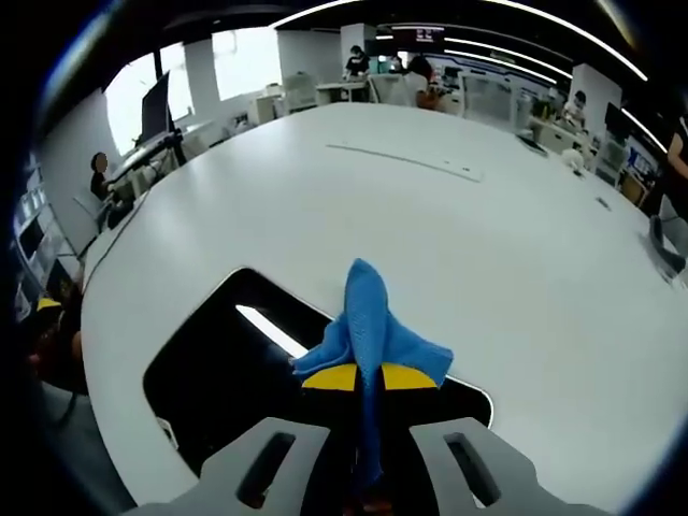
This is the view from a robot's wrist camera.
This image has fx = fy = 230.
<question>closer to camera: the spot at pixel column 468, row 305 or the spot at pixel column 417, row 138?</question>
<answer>The spot at pixel column 468, row 305 is in front.</answer>
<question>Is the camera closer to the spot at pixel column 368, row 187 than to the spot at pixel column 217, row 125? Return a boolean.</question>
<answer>True</answer>
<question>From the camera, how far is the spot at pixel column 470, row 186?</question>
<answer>Roughly 284 millimetres from the viewpoint.</answer>
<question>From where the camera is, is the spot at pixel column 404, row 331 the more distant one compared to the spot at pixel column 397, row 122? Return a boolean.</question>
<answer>False</answer>
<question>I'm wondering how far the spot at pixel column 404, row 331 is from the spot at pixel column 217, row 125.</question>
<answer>That's roughly 5233 millimetres.</answer>
